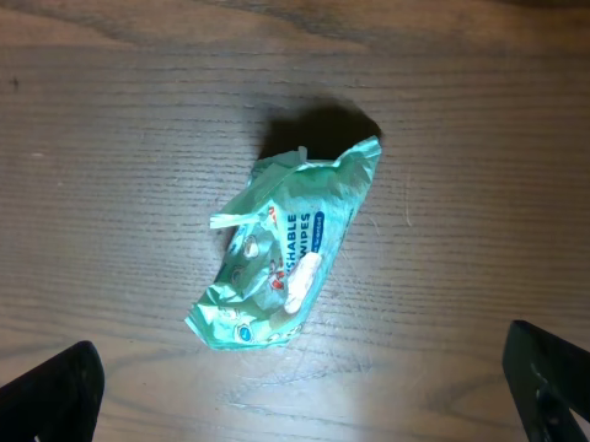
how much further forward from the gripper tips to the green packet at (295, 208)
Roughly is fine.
72 mm
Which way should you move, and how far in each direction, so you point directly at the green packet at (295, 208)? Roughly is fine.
2 mm to the right, then 10 mm up
